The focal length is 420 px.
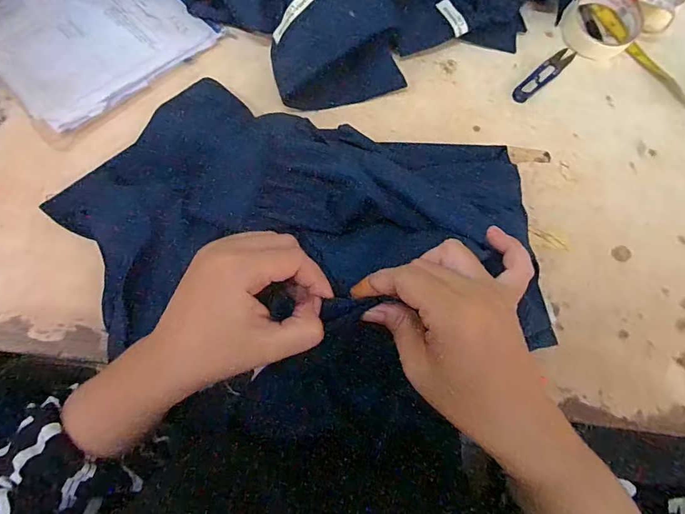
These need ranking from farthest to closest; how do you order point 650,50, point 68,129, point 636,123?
point 650,50
point 636,123
point 68,129

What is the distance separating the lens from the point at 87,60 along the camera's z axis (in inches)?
18.63

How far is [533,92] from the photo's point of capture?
0.505 metres

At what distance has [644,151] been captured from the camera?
1.590ft

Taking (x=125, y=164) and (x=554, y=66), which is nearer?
(x=125, y=164)

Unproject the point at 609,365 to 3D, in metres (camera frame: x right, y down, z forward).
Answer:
(0.251, 0.103, 0.414)

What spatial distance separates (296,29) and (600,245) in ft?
1.302

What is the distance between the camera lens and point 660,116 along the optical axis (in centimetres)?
50.3

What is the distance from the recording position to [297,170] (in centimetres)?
39.5

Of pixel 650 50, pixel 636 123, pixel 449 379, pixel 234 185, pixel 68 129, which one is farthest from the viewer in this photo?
pixel 650 50

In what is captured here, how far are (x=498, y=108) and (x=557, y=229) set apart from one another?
157 millimetres

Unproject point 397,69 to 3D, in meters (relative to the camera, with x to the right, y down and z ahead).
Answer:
(0.062, -0.215, 0.489)

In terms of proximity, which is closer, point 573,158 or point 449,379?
point 449,379

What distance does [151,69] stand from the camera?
18.92 inches

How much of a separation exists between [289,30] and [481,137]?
0.243 metres

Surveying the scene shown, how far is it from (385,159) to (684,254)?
330 millimetres

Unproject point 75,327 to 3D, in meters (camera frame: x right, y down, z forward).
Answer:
(-0.262, 0.070, 0.403)

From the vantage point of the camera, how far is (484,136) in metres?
0.486

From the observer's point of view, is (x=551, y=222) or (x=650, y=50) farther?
(x=650, y=50)

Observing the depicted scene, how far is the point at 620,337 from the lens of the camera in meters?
0.423

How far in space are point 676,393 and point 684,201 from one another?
0.206 m

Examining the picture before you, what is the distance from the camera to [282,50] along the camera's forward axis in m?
0.464

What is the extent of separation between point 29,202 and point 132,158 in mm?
121
